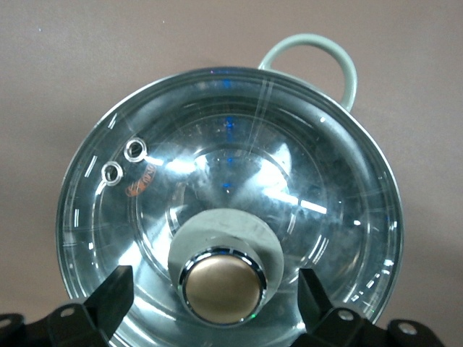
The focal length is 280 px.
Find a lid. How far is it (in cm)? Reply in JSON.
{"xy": [197, 140], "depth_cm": 21.8}
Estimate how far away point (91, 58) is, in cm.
30.5
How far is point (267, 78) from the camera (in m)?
0.183
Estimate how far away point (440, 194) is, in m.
0.330
